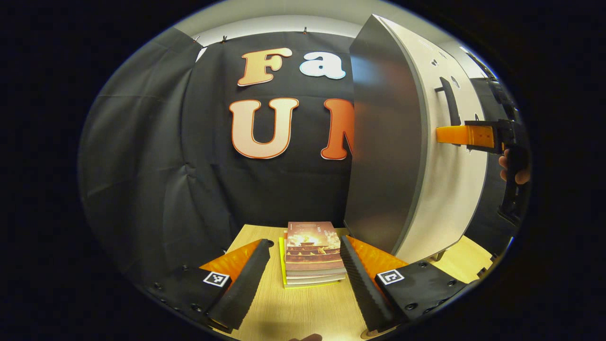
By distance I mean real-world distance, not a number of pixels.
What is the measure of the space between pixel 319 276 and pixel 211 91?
1.015m

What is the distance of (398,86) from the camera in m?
0.223

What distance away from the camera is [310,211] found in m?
0.748

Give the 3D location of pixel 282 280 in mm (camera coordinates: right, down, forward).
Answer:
(-74, 382, 362)

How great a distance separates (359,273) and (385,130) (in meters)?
0.337

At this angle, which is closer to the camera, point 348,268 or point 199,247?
point 348,268

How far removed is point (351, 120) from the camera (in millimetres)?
648

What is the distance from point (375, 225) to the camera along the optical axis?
1.104ft

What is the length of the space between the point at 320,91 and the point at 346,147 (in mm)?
337

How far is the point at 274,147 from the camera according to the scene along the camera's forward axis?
2.214 ft

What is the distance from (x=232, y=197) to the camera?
0.735m

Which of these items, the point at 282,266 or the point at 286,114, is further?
the point at 286,114

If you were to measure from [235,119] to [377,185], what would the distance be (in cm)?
67.8

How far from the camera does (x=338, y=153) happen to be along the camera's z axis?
677mm

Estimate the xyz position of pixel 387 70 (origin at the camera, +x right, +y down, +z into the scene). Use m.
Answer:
(0.194, -0.280, 0.243)

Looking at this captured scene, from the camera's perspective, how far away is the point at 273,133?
2.185ft

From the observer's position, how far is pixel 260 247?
0.124m

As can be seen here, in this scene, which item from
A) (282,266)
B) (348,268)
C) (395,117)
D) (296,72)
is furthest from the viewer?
(296,72)

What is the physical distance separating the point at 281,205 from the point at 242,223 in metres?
0.285

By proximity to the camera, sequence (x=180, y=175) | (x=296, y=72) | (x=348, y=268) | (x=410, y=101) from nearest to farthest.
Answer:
1. (x=348, y=268)
2. (x=410, y=101)
3. (x=180, y=175)
4. (x=296, y=72)

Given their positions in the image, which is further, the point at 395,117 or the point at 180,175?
the point at 180,175

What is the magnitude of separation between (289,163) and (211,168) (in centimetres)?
42.3

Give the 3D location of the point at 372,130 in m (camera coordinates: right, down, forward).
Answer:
(0.183, -0.133, 0.379)
